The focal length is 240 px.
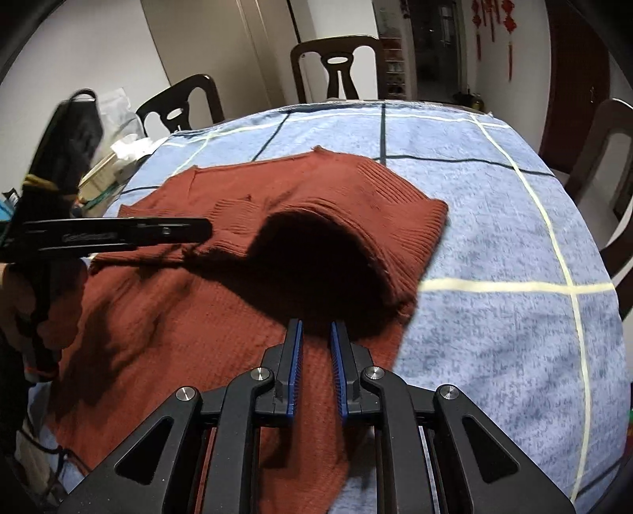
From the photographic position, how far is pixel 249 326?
136 mm

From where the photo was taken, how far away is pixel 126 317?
158mm

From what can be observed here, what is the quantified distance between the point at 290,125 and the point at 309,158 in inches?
5.78

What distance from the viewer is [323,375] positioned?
111 millimetres

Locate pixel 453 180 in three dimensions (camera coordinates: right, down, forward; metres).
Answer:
(0.128, -0.079, 0.188)

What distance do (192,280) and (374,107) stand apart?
375mm

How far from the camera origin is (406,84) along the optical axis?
7.325 feet

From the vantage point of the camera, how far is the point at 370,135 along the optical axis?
0.272 metres

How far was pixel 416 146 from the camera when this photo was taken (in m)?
0.239

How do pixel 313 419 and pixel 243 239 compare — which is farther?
pixel 243 239

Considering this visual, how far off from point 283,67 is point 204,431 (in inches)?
45.92

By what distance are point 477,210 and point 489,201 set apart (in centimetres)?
2.2

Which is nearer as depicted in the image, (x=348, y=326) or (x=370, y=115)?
(x=348, y=326)

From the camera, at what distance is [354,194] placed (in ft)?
0.421

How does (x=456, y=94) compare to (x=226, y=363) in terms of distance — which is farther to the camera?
(x=456, y=94)

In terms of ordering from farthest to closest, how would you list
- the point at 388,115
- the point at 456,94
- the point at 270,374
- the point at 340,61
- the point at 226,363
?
1. the point at 456,94
2. the point at 340,61
3. the point at 388,115
4. the point at 226,363
5. the point at 270,374

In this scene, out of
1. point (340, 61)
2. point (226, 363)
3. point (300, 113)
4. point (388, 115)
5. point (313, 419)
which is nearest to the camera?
point (313, 419)

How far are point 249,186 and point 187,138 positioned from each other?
0.361m

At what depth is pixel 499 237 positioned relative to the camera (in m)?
0.141

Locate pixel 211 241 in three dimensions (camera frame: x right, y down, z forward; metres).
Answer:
(-0.074, -0.018, 0.166)

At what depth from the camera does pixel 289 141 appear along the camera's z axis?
301mm

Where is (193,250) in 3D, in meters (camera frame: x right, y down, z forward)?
(-0.094, -0.012, 0.173)

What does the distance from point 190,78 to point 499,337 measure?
999 millimetres
